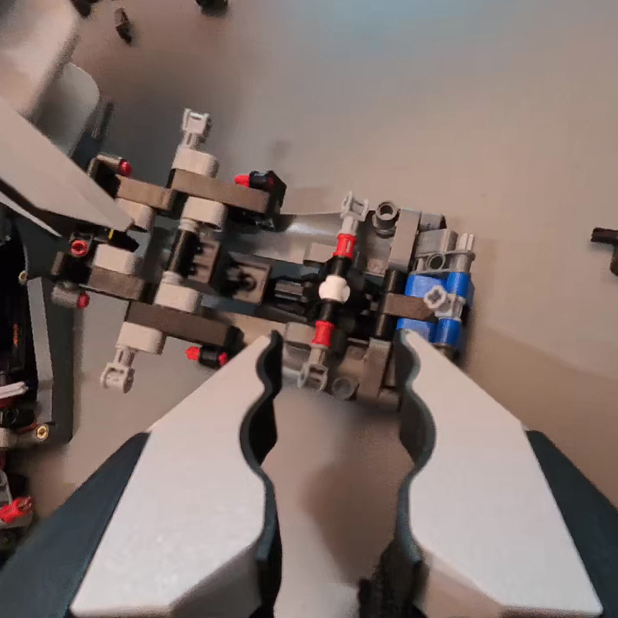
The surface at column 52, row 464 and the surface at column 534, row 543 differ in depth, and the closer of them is the surface at column 534, row 543.
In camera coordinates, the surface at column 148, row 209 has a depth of 172 millimeters.
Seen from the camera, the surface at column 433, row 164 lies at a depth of 196 millimeters.
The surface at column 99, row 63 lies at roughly 281 millimeters from the camera.
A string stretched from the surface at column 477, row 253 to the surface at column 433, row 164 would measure 44 millimeters.
